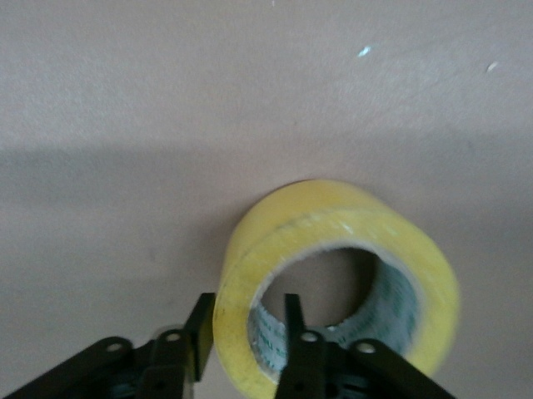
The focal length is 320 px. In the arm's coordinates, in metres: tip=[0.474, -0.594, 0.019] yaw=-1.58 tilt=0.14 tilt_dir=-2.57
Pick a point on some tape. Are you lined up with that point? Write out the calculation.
Tape: at (308, 218)
Where the gripper would land: (248, 324)
Offset right in the picture ≈ 0.024 m
Offset up in the picture ≈ 0.063 m
Picture right, in the arm's axes = (cos(yaw), sin(yaw)) = (cos(-1.58), sin(-1.58)) = (-0.009, -1.000)
Picture up, in the arm's axes = (-sin(yaw), cos(yaw)) = (1.000, -0.009)
Move = offset right × picture right + offset up × picture up = 0.024 × (-0.009, -1.000) + 0.063 × (1.000, -0.009) = (0.063, -0.025) m
New position = tip + move = (0.474, -0.594) + (0.063, -0.025) = (0.537, -0.619) m
Length of the move = √(0.063² + (-0.025)²) = 0.068 m
Lined up (within 0.02 m)? 0.068 ≥ 0.02, so no
